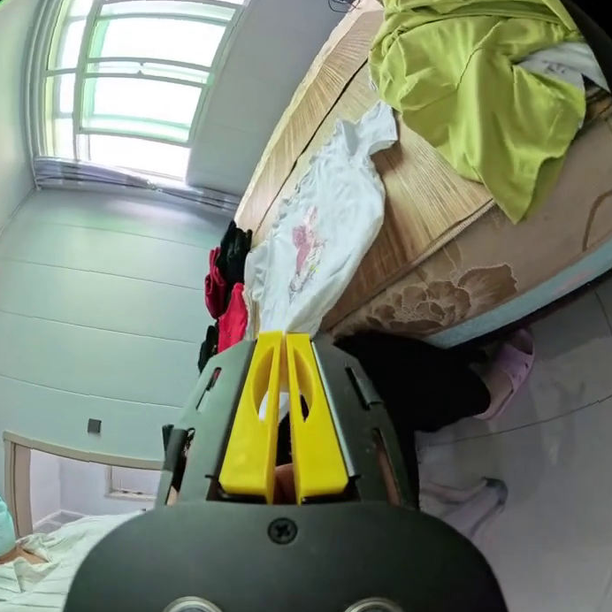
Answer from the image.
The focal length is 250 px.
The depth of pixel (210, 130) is 2.50 metres.
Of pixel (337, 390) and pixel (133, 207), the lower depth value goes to pixel (337, 390).
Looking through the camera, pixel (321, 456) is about 0.06 metres away.
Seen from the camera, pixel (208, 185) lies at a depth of 3.20 metres.
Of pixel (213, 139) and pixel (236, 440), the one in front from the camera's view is pixel (236, 440).
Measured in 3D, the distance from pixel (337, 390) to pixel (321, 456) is 0.03 metres.
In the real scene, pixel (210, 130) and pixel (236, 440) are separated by 3.45 metres, point to point.
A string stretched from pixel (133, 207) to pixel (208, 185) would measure 1.10 metres.
